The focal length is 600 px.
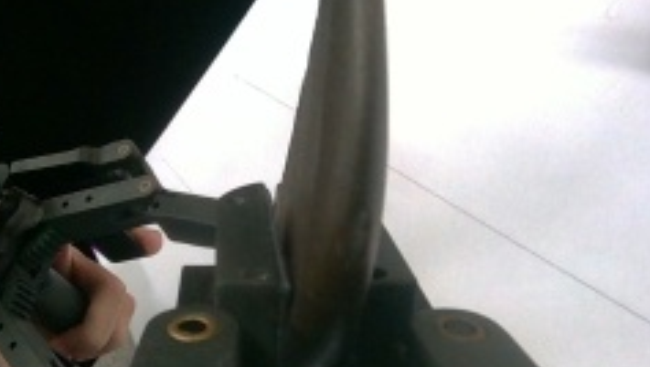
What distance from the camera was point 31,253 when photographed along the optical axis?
21.6 centimetres

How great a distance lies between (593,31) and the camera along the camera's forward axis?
0.939 ft

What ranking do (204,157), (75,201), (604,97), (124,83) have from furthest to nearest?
(124,83) → (204,157) → (604,97) → (75,201)

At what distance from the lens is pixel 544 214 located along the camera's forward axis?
0.26 meters

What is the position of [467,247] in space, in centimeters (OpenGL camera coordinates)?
(6.2, -2.9, -27.5)

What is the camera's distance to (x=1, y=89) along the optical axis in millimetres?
977

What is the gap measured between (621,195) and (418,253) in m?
0.09

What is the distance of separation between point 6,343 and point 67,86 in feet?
3.09

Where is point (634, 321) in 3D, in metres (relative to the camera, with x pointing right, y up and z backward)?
(0.104, -0.048, -0.219)

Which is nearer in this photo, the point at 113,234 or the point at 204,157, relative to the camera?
the point at 113,234

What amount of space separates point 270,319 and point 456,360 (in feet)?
0.07

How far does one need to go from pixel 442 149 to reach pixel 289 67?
171 millimetres

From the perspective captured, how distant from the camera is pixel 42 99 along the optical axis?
40.09 inches

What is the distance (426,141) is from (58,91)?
0.90m

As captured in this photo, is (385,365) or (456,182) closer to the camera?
(385,365)

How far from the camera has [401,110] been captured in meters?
0.34

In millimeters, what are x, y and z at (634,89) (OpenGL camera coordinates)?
(122, 37, -260)

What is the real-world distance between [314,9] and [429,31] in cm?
12.4

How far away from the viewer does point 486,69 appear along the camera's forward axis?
0.32 m

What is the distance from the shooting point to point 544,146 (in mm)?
275

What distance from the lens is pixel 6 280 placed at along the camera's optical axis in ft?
0.69

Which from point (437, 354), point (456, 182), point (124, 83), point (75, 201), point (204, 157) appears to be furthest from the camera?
point (124, 83)

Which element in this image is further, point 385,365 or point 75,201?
point 75,201
